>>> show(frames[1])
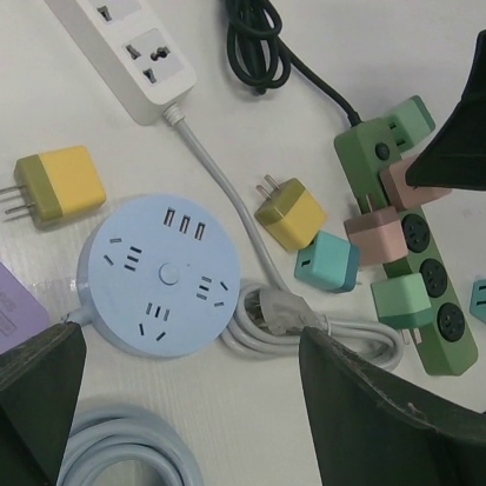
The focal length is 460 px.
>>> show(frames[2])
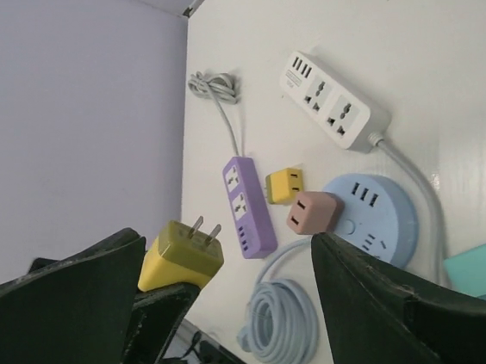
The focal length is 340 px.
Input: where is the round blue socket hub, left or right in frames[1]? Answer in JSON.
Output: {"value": "left"}
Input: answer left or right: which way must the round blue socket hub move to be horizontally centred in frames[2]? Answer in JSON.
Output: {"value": "left"}
